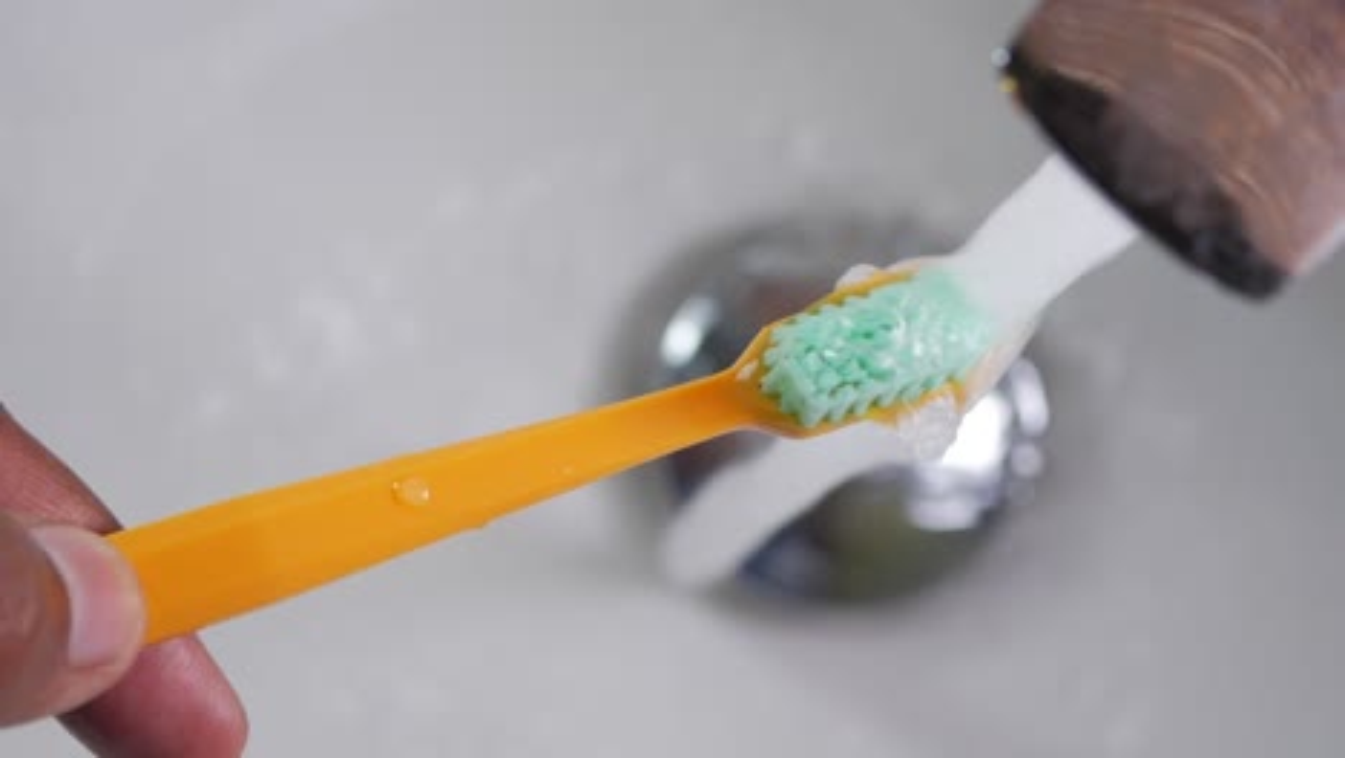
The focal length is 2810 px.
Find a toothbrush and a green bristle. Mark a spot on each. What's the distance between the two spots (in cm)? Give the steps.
Toothbrush: at (567, 452), depth: about 35.5 cm
Green bristle: at (875, 348), depth: about 36.6 cm
Offset in the image plane: about 4.2 cm
Depth offset = 36.6 - 35.5 = 1.1 cm
Straight-line distance = sqrt(offset in the image plane^2 + depth offset^2) = sqrt(4.2^2 + 1.1^2) = 4.3 cm
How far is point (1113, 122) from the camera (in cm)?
31.4
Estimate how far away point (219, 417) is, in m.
0.49
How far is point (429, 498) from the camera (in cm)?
34.5
